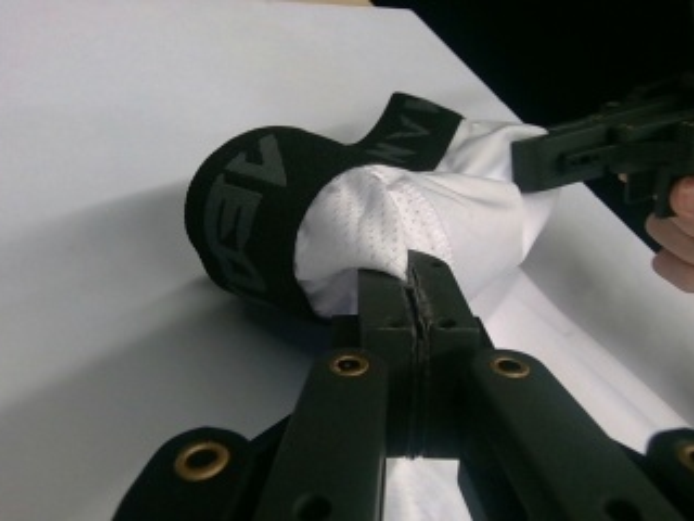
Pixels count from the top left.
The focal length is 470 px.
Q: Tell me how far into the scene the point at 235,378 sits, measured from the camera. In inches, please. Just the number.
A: 5.7
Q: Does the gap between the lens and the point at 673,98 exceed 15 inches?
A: no
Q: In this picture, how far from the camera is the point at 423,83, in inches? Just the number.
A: 14.2
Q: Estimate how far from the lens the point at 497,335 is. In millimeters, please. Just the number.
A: 227
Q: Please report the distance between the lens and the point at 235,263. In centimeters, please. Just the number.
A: 13.8
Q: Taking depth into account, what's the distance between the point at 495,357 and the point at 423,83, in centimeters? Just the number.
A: 32.5
